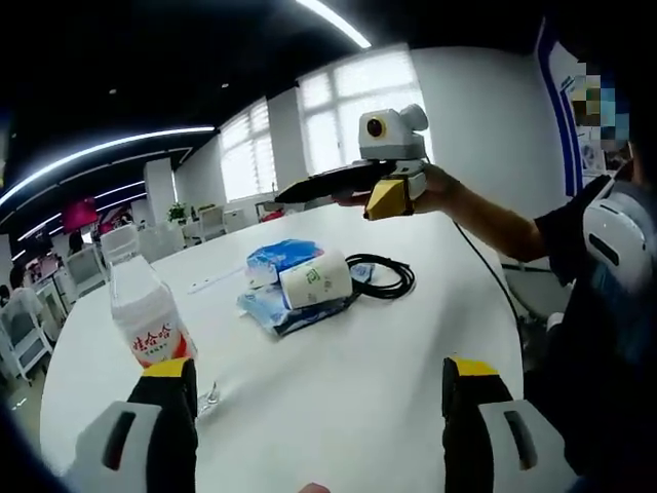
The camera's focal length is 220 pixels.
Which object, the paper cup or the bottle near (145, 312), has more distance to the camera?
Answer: paper cup
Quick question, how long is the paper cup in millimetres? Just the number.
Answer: 88
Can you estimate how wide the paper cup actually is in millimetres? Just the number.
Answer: 55
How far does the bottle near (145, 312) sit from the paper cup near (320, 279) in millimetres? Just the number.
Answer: 204
